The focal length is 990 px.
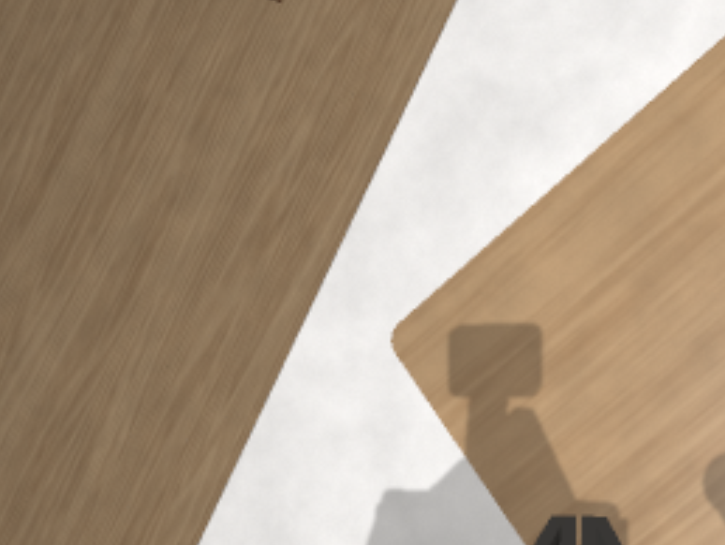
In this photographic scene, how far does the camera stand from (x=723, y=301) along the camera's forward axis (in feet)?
1.692

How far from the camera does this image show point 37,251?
1699 mm

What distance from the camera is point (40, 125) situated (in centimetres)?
174.9

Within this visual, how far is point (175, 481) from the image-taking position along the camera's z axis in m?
1.484

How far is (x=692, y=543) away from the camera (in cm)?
50.2

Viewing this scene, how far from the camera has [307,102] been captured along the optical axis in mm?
1493

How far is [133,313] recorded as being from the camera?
5.183 ft
